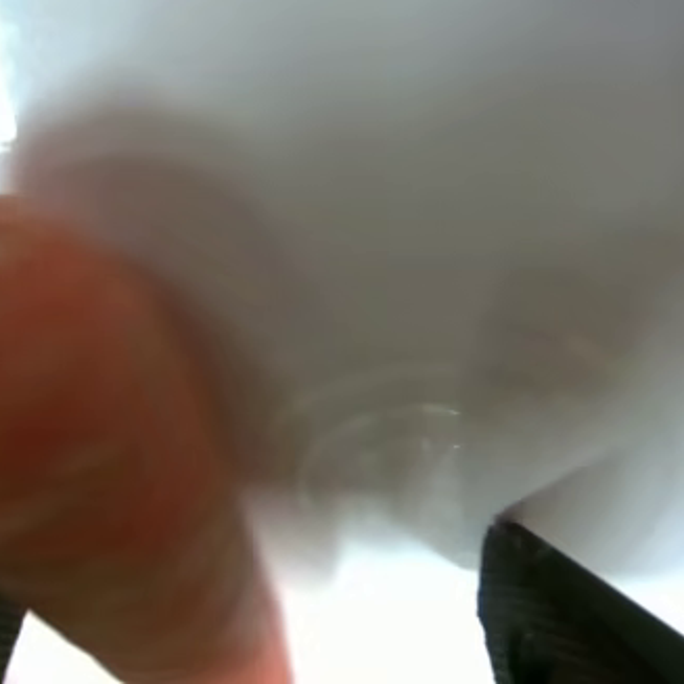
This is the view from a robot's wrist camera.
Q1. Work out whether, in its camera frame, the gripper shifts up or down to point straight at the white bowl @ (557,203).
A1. Go up.

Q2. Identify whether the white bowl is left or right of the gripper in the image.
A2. I'd say right.

